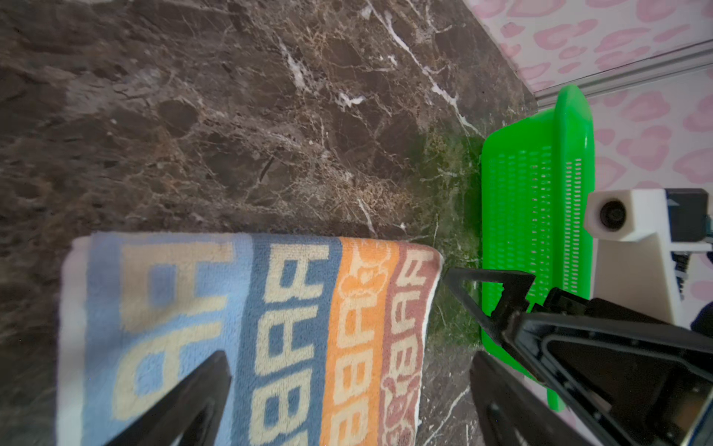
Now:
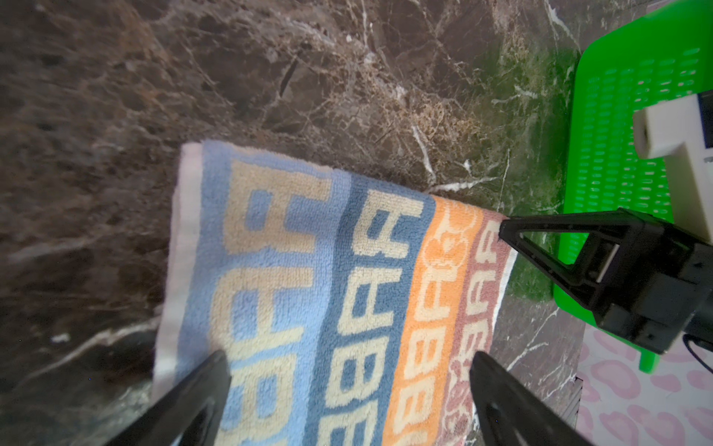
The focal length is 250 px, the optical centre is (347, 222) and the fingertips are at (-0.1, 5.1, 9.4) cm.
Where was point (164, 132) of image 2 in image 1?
[176, 207]
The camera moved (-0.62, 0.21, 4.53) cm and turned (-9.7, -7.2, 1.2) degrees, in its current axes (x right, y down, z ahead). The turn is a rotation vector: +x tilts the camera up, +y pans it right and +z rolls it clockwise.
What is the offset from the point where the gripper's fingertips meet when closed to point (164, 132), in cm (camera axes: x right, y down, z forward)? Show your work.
Same point in image 1: (176, 207)
Lens distortion: small
Without the rotation = (176, 207) rotated by (9.7, 7.2, -1.2) degrees = (215, 169)
Disparity in x = 215 - 164 = 51 px
Pixels from centre = 215 - 347 = -132 px
Depth = (focal length × move right - pixels from centre × move ahead) / disparity = (250 × (-0.62) - (-132) × 4.53) / 51 = (-155 - (-597.96)) / 51 = 442.96 / 51 = 8.7 cm
Right of the camera ≈ -6.3 cm
Down from the camera ≈ -2.9 cm
From the fingertips = (right, down, depth) - fingertips = (-6.3, -2.9, 8.7) - (-0.1, 5.1, 9.4) = (-6.2, -8.0, -0.7) cm
Between the fingers? no
